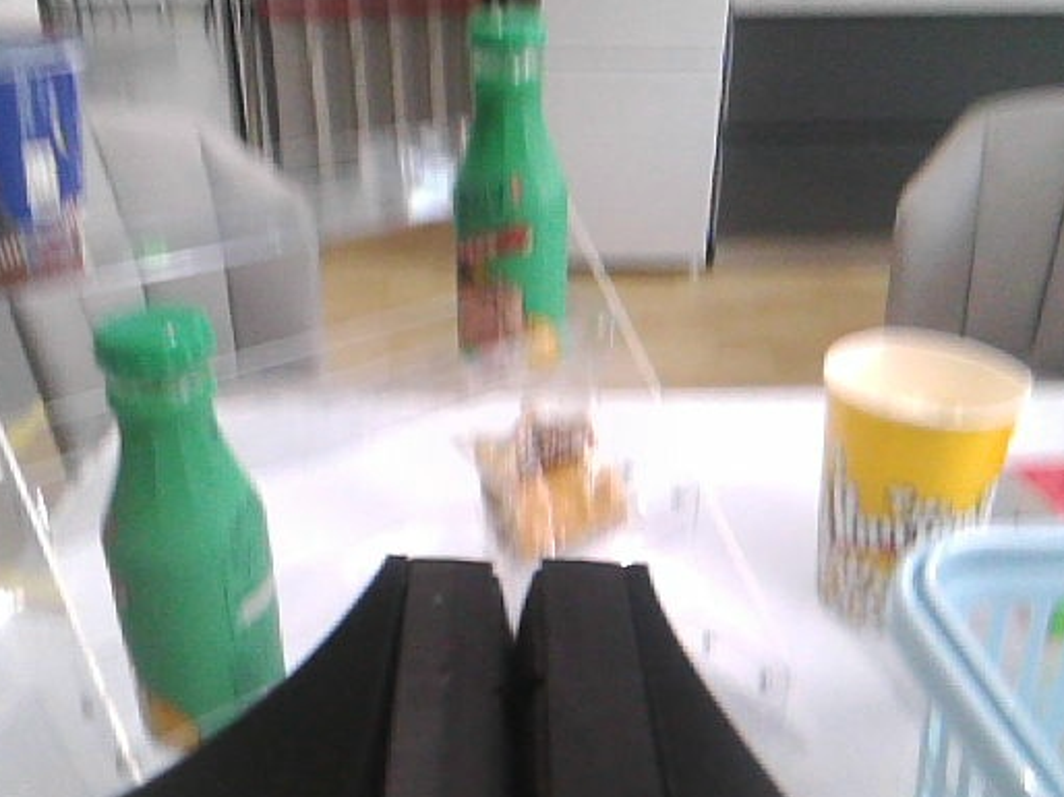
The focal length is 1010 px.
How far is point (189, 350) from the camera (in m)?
0.377
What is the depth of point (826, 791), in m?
0.565
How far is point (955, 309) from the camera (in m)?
1.736
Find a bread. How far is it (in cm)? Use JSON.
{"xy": [553, 485], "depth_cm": 56.1}
